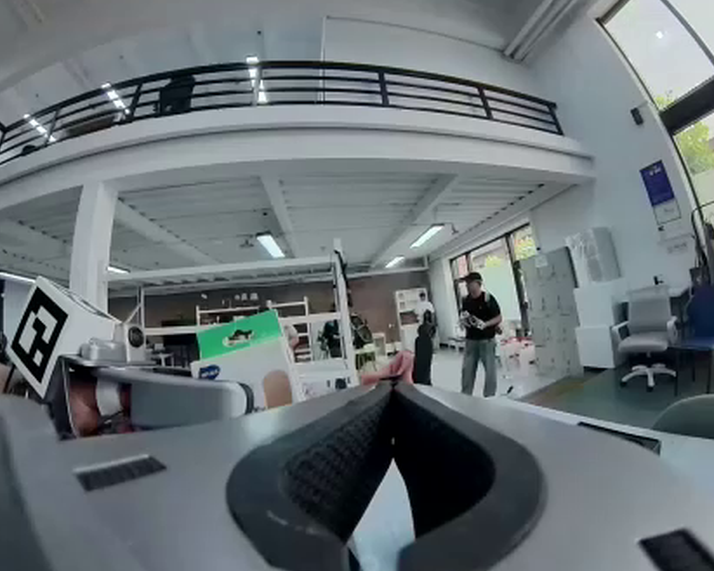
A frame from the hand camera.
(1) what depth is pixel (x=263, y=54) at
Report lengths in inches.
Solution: 139 in or so.
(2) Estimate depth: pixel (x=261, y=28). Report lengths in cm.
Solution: About 313 cm from the camera.
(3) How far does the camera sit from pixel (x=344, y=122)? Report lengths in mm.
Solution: Approximately 1938 mm.
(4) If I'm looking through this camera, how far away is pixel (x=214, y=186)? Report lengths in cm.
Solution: About 271 cm.
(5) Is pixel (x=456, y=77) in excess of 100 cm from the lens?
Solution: Yes
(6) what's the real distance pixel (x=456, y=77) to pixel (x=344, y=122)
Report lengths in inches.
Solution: It comes to 71 in.
